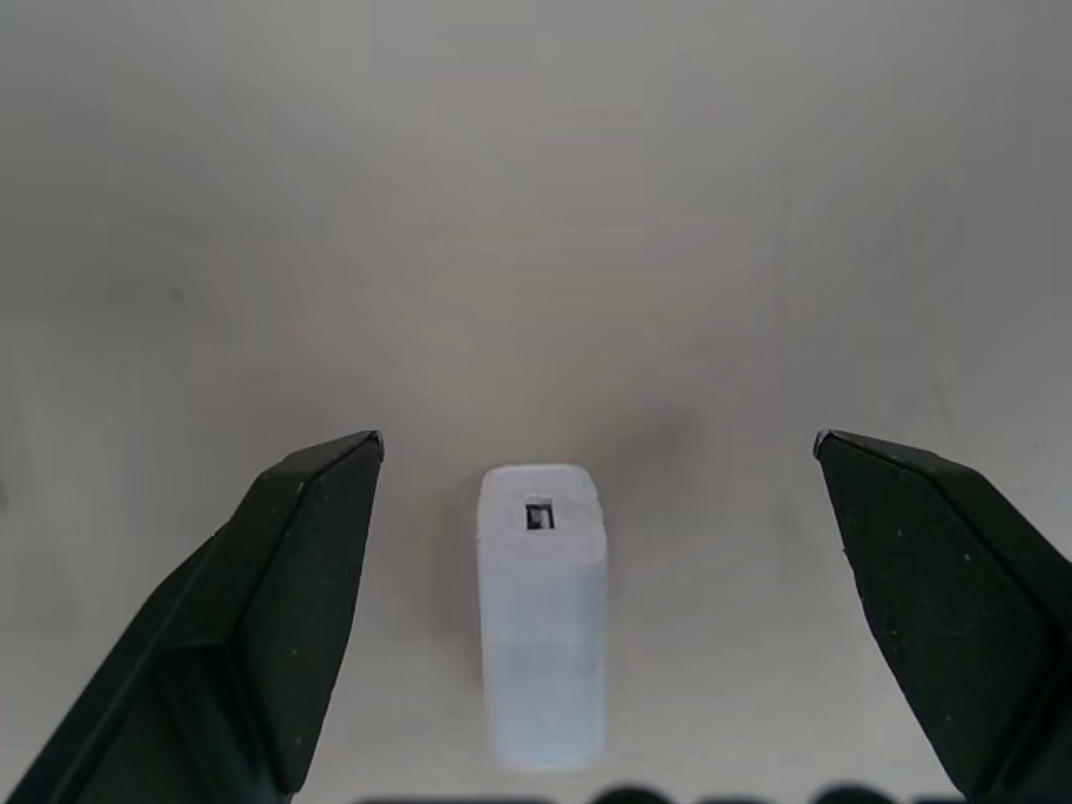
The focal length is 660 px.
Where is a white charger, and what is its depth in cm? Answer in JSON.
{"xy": [540, 610], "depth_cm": 10.7}
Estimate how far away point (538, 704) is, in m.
0.113
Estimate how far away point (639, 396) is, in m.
0.124
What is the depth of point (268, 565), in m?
0.064
